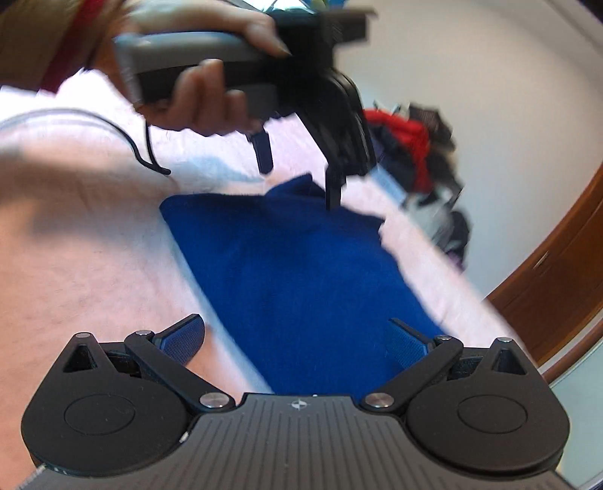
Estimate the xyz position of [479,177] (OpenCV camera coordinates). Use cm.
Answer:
(151.4, -61.8, 191.4)

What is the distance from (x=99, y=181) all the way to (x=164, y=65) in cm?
10.0

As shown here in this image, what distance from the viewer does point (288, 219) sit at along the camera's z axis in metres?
0.267

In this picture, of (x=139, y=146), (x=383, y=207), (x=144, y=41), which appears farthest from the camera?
(x=383, y=207)

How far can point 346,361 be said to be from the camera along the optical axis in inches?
7.38

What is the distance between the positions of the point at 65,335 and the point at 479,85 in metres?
2.827

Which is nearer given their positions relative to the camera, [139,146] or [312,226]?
[139,146]

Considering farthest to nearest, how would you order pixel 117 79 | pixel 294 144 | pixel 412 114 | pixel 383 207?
pixel 412 114
pixel 383 207
pixel 294 144
pixel 117 79

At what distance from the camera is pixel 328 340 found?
192mm

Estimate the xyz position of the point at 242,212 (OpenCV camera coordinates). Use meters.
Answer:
(-0.047, -0.034, 0.235)

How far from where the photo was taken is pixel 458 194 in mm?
1990

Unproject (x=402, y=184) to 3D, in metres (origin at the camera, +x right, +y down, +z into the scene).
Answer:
(0.667, -0.428, 1.666)

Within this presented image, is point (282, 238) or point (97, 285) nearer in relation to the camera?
point (97, 285)

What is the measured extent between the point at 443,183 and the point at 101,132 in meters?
1.996

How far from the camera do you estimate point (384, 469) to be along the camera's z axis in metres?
0.036

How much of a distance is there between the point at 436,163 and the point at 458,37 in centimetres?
153.9

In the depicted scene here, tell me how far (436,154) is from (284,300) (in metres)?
1.954

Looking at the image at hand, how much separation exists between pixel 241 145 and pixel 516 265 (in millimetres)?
2410

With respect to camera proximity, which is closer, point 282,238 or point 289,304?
point 289,304

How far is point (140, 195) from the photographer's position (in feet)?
0.590

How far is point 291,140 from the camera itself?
1.689 feet

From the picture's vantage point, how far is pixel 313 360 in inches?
6.74

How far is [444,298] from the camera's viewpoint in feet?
1.433
